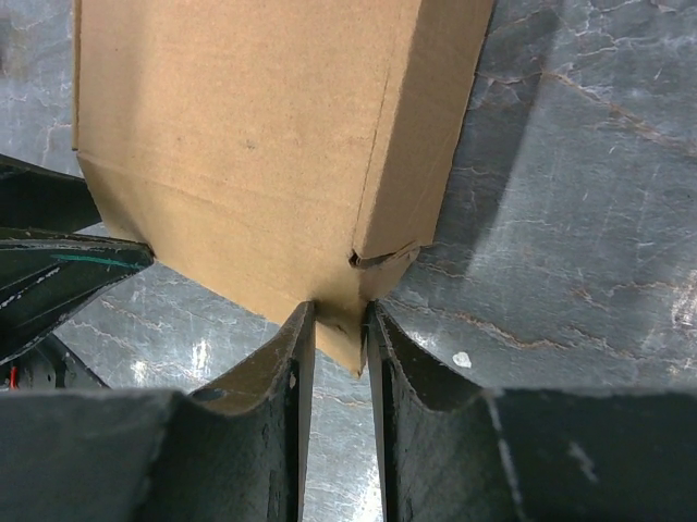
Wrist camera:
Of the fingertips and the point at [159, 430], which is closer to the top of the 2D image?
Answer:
The fingertips
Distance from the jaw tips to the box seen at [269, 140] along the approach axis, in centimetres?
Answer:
~3.7 cm
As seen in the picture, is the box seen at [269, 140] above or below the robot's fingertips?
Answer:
Above
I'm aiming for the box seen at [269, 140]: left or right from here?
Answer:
Left
